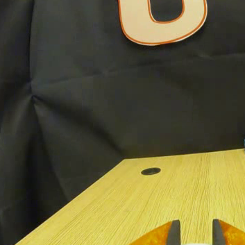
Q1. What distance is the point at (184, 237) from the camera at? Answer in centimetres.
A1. I'd estimate 26.3cm.

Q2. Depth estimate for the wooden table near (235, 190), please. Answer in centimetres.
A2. 36.9cm or so.

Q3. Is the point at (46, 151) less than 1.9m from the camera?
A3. Yes.

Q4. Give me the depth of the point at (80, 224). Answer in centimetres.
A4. The depth is 34.9cm.

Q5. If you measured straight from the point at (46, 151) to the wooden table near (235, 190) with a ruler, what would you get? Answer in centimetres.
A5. Close to 62.3cm.

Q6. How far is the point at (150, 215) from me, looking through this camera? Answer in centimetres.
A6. Its depth is about 34.7cm.

